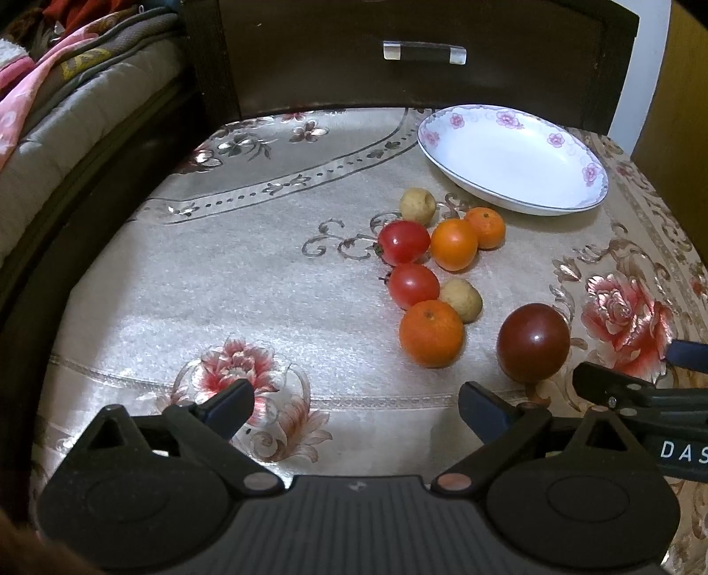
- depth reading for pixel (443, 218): 24.6 cm
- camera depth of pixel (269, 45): 27.9 cm
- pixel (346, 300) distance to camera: 20.5 cm
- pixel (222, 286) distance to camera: 21.4 cm
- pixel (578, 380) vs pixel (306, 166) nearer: pixel (578, 380)
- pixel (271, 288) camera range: 21.2 cm
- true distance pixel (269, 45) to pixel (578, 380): 42.3 cm
